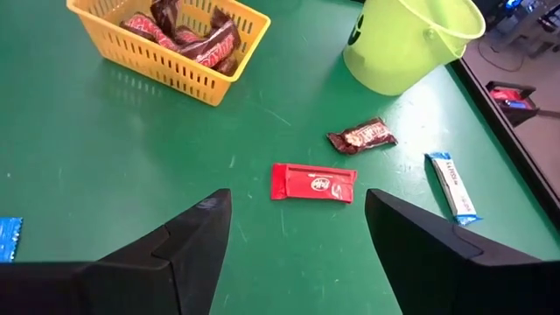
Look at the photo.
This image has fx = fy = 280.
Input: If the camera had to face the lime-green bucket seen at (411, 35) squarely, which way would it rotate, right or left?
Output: right
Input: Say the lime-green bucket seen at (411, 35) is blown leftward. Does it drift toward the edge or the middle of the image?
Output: the middle
